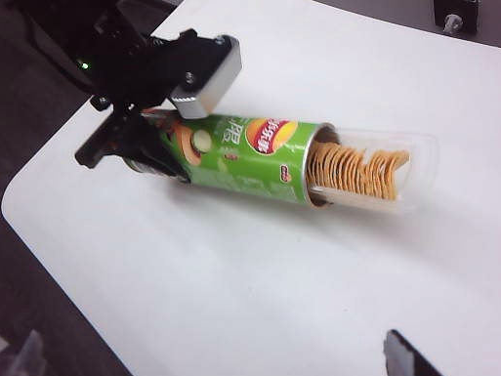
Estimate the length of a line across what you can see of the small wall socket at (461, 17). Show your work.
Physical span ≈ 8.7 cm
Edges: (434, 12), (477, 20)
Span in the image = √((477 − 434)² + (20 − 12)²) = 44 px
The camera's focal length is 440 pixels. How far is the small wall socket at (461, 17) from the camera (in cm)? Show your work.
Depth = focal length × physical span / span in the image = 440 × 8.7 / 44 = 87.0 cm
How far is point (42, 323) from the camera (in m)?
1.29
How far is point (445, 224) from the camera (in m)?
0.36
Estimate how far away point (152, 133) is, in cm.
37.7
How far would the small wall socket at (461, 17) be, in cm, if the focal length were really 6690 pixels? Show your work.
Depth = focal length × physical span / span in the image = 6690 × 8.7 / 44 = 1322.8 cm
